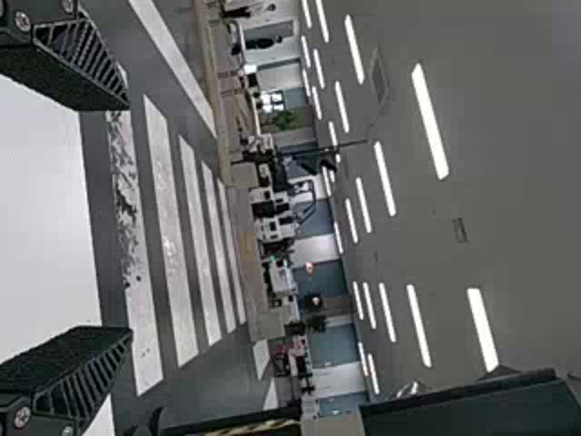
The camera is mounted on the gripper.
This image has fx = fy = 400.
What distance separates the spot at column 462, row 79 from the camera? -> about 135.8 inches
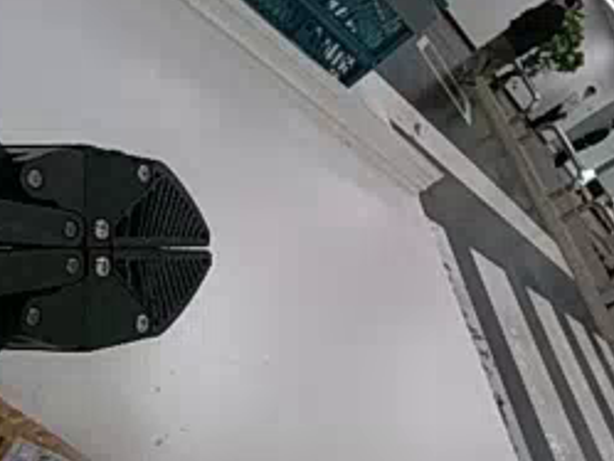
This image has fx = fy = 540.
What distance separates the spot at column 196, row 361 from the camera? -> about 10.9 inches
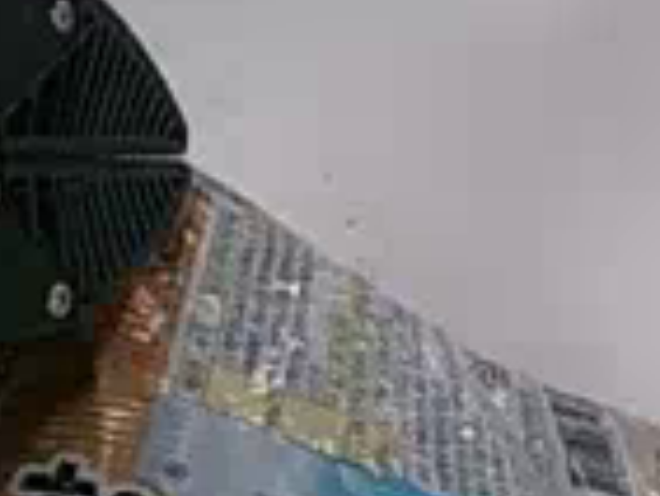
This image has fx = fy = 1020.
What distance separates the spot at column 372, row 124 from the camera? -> about 12.7 inches
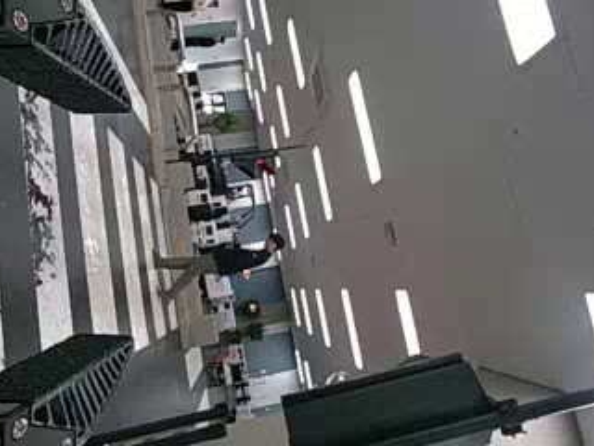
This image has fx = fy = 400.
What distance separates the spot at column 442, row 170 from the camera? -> about 121.1 inches
